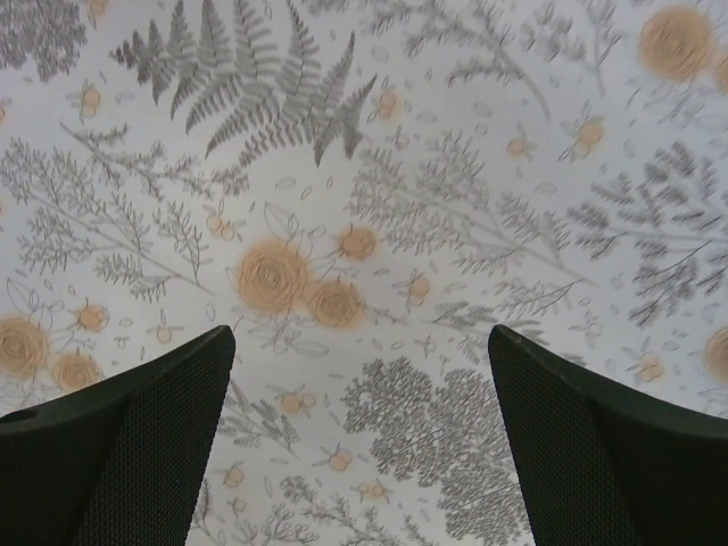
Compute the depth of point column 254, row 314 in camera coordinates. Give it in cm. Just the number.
27.2
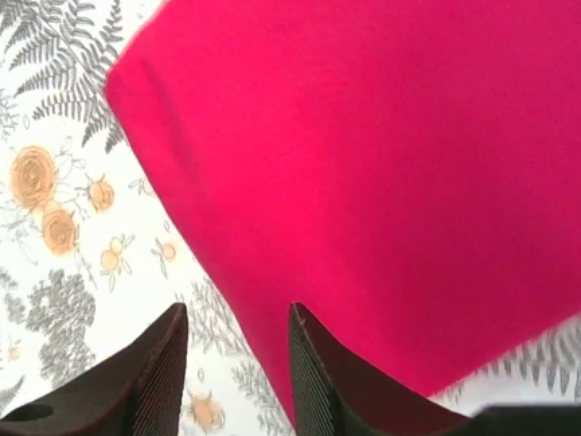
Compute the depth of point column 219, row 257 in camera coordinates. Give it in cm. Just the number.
25.6
